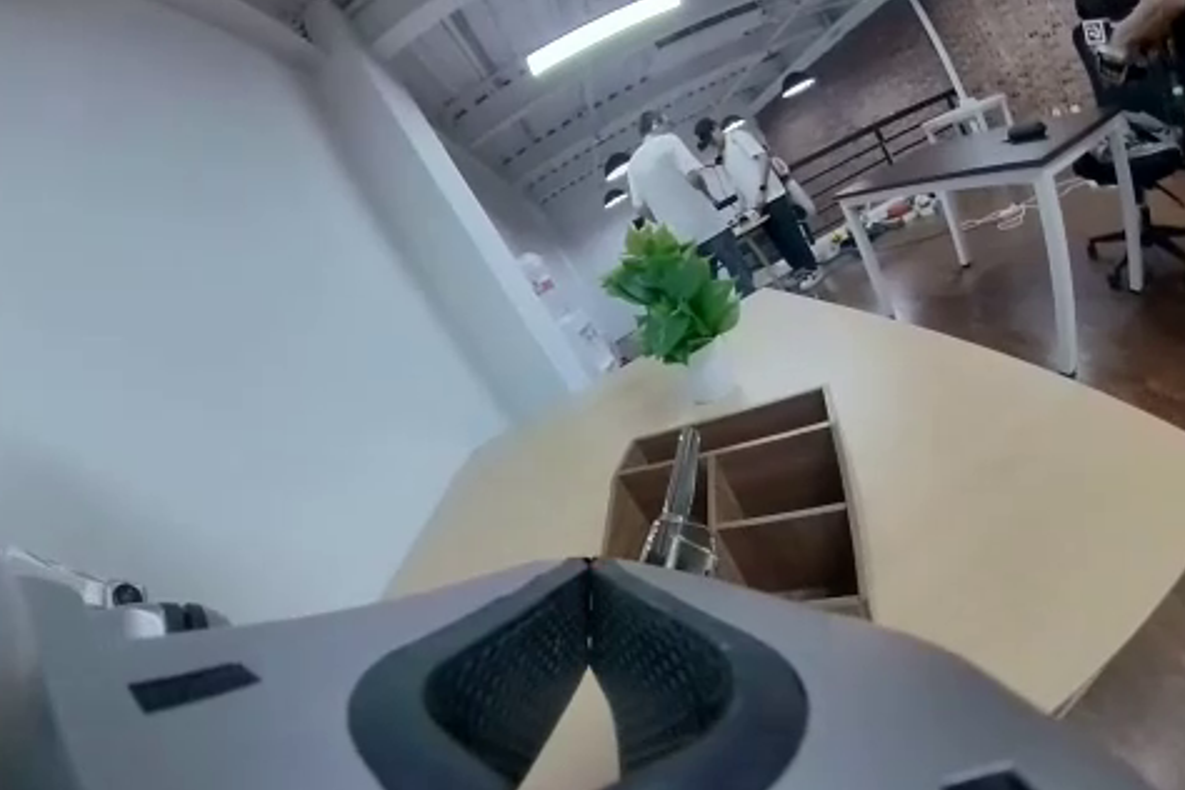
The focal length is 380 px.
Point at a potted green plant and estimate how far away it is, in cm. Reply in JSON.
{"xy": [671, 296], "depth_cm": 49.5}
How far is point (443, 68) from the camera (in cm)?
168.2
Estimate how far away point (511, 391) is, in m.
1.475
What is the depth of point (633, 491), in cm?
32.3
